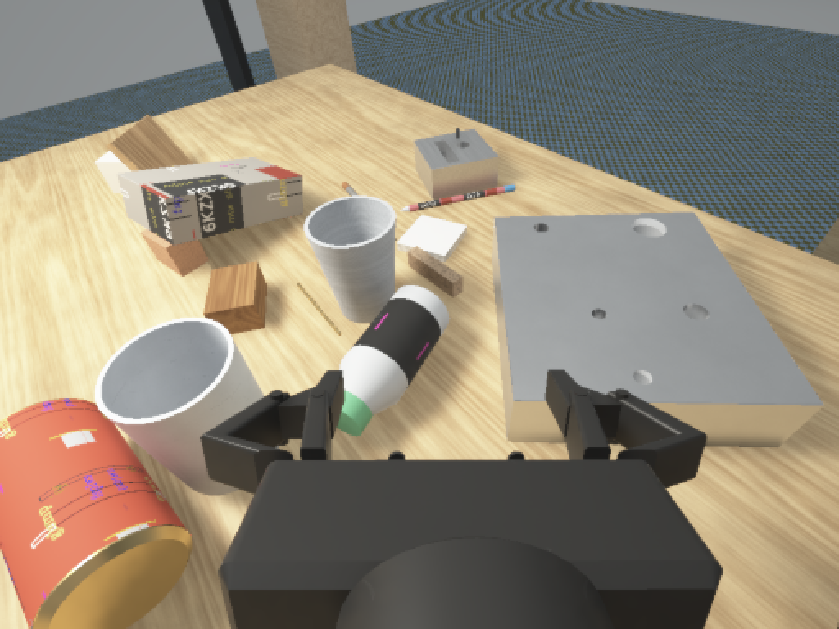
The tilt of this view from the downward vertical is 44 deg.
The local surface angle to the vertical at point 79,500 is 72 deg.
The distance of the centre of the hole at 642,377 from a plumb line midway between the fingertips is 0.122 metres.
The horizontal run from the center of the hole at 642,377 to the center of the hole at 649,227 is 0.154 metres.
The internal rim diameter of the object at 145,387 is 0.064 metres.
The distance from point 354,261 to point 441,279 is 0.096 metres.
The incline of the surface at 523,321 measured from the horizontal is 0 deg.
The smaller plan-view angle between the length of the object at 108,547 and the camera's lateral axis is 42 deg.
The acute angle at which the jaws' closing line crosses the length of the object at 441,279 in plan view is 50 deg.
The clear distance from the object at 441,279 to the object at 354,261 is 0.032 metres.
